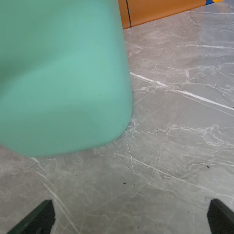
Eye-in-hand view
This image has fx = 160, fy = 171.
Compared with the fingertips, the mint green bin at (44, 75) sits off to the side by 2.4 inches to the left.
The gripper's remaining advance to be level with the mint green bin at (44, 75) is 2.1 inches.
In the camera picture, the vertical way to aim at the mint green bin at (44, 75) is up.
